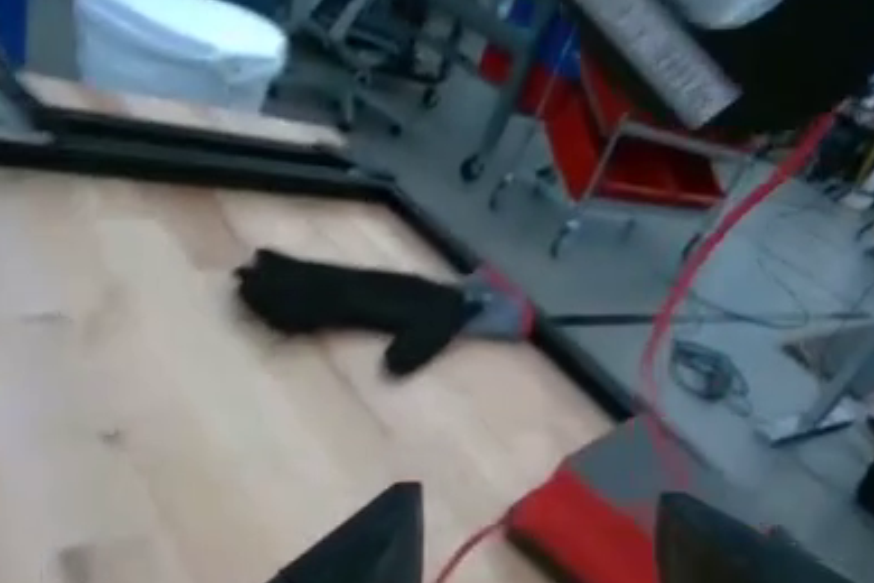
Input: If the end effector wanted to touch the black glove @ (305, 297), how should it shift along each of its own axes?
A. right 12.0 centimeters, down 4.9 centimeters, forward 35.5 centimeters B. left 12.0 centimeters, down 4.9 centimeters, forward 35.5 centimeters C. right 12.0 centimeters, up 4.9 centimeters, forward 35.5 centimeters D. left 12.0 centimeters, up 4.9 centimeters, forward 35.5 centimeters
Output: B.
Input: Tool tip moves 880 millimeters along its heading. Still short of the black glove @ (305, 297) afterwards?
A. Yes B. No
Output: B.
